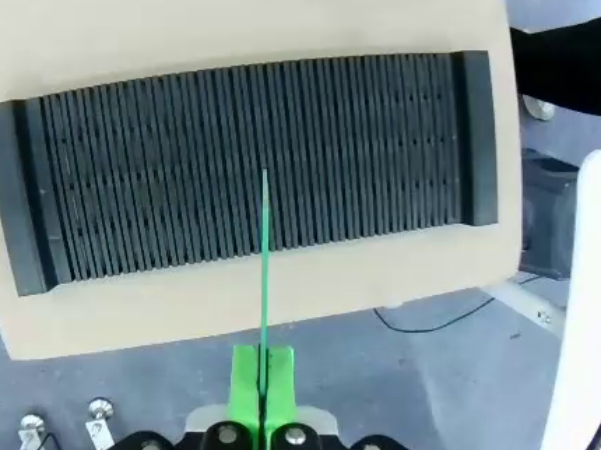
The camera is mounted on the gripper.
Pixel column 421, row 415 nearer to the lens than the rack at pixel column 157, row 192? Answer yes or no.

no

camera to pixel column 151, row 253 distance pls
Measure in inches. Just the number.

18.0

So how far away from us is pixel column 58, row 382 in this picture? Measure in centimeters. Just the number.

139.5

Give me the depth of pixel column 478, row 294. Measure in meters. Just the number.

1.663

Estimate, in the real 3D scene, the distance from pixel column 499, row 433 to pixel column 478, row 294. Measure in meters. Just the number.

0.687

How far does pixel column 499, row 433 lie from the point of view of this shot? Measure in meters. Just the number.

1.855

